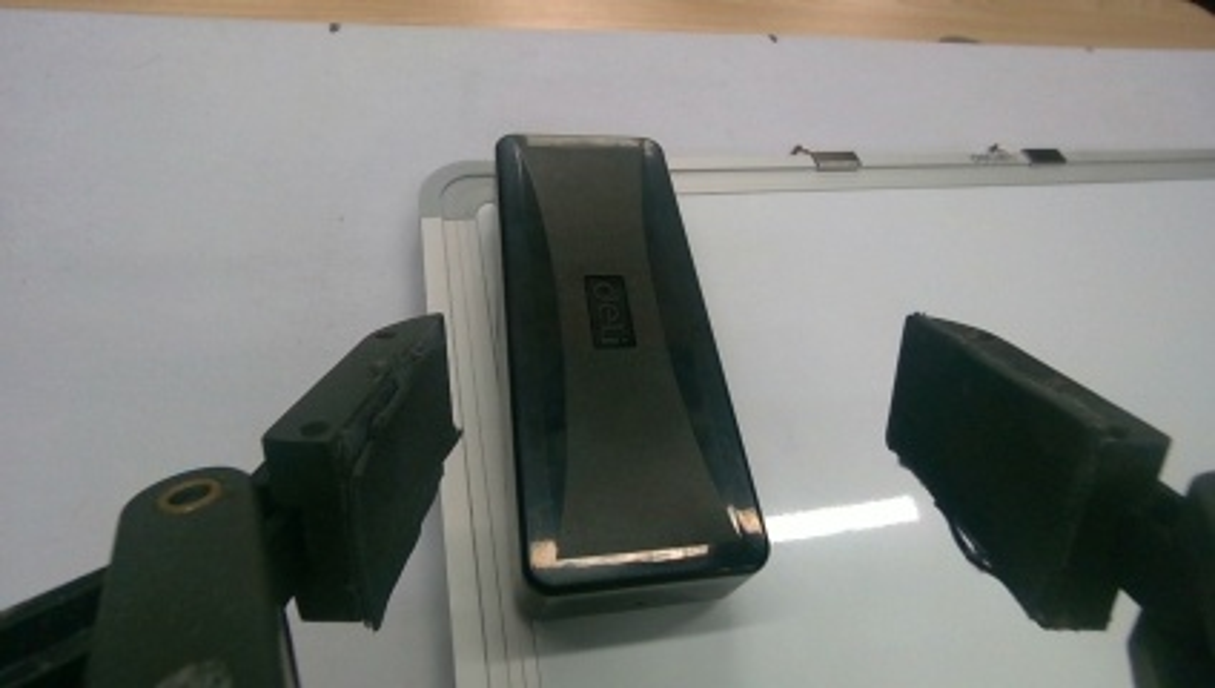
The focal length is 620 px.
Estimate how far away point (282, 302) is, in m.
0.18
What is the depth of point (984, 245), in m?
0.23
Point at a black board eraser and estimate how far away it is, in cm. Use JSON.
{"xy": [617, 356], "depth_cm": 14.2}
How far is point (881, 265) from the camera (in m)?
0.21
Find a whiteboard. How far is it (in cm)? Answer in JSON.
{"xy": [929, 259], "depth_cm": 22.0}
